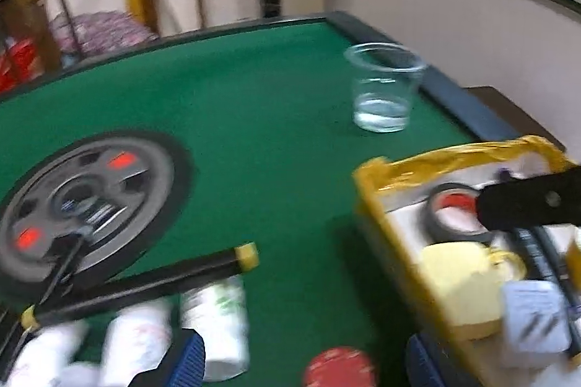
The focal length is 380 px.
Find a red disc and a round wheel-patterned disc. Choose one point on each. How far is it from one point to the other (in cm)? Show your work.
Red disc: at (338, 378), depth ≈ 20.0 cm
Round wheel-patterned disc: at (88, 204), depth ≈ 30.5 cm
Offset in the image plane ≈ 23.9 cm
Depth offset = 30.5 - 20.0 = 10.5 cm
Straight-line distance = sqrt(offset in the image plane^2 + depth offset^2) = sqrt(23.9^2 + 10.5^2) = 26.1 cm
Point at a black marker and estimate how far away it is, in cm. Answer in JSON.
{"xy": [144, 285], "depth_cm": 19.3}
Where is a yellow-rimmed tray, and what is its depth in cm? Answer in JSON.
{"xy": [459, 158], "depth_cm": 27.0}
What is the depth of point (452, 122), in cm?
38.1
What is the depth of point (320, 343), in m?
0.217
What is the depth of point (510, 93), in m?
1.018
